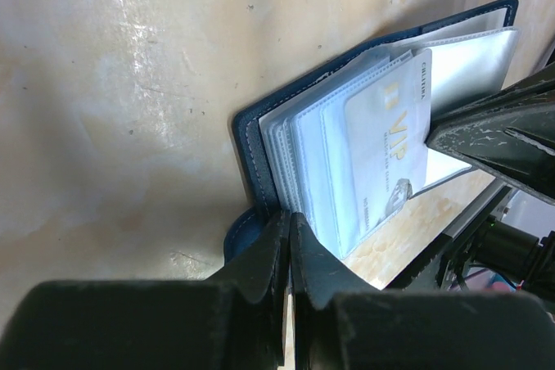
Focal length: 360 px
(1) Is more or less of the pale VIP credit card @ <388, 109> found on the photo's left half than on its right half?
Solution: less
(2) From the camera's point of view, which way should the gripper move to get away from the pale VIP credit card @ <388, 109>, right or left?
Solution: left
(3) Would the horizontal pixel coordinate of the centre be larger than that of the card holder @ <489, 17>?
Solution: no
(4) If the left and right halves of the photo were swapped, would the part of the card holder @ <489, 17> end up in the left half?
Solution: yes
